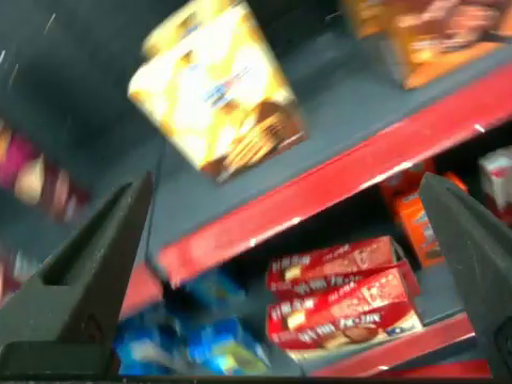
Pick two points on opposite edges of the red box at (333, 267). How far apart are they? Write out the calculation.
Physical span ≈ 25.4 cm
Opposite edges: (268, 269), (409, 265)
Span in the image = √((409 − 268)² + (269 − 265)²) = 141 px
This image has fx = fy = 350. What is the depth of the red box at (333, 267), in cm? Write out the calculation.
Depth = focal length × physical span ÷ span in the image = 350 × 25.4 ÷ 141 = 63.0 cm
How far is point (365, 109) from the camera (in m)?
0.35
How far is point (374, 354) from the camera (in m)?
0.61
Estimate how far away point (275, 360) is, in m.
0.70
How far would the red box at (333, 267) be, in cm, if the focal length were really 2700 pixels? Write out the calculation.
Depth = focal length × physical span ÷ span in the image = 2700 × 25.4 ÷ 141 = 486.4 cm
